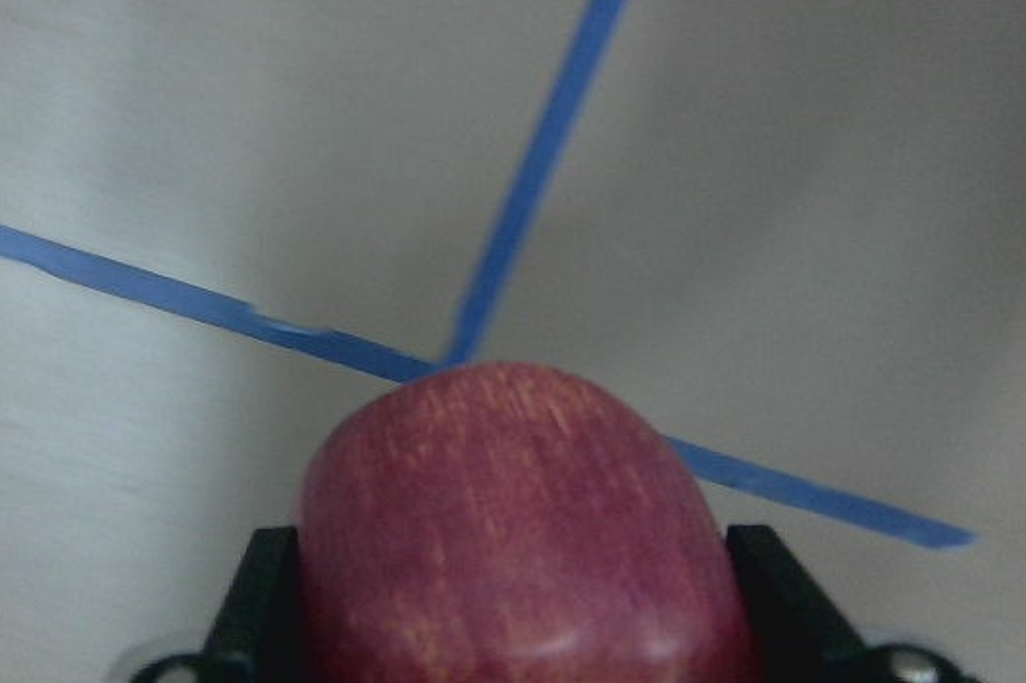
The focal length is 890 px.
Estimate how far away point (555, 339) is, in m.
0.27
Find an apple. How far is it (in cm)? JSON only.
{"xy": [509, 543], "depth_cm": 11.9}
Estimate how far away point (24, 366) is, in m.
0.27
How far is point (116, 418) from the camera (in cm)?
27.1
